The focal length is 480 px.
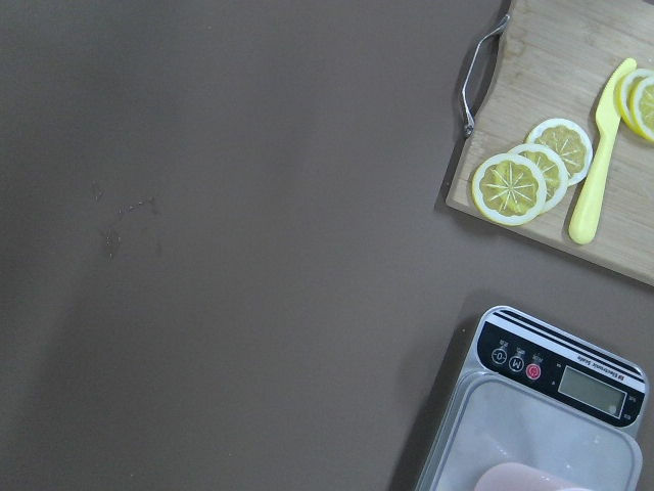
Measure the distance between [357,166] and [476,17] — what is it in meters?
0.18

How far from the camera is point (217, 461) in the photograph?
0.35m

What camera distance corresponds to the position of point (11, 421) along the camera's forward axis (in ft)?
1.13

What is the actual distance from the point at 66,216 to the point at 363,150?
9.45 inches

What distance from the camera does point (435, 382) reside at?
14.87 inches

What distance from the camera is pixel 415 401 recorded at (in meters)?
0.37

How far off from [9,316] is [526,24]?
0.48 meters

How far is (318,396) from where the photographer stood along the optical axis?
0.37m

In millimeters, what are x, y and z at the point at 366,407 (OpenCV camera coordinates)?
(30, 124, 370)

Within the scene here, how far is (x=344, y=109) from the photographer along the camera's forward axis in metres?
0.40

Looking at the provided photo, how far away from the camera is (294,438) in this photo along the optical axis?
36.2 cm

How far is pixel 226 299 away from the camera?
0.37 m

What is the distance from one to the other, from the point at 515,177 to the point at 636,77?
0.14 m

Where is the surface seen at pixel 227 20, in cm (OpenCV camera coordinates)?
(-8.4, -19.1, 40.0)

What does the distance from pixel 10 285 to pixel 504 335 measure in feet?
1.24

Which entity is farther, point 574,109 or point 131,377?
point 574,109

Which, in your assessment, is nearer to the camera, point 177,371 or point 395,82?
point 177,371

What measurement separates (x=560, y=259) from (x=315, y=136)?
230 mm

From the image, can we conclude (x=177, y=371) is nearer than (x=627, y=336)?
Yes

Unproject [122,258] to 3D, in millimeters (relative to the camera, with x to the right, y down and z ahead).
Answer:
(-159, 8, 367)

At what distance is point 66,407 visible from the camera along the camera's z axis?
35.0cm
